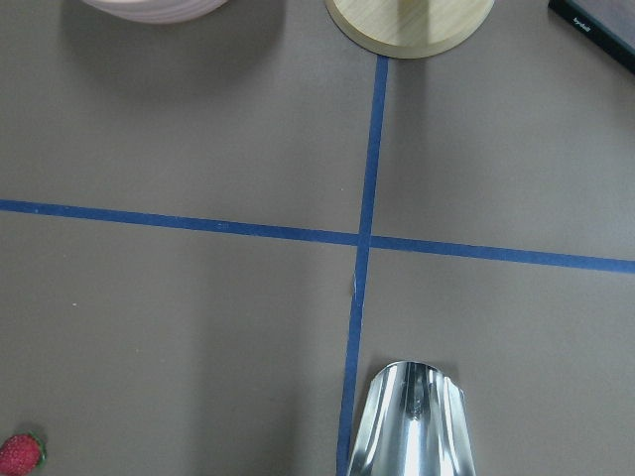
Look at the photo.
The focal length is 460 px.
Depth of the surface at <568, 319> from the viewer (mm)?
365 mm
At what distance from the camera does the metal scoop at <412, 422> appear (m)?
0.349 m
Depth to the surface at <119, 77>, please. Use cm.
40.4 cm
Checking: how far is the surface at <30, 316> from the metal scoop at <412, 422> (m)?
0.332 m
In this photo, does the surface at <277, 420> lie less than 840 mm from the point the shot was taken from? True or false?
True
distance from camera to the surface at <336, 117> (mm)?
389 mm
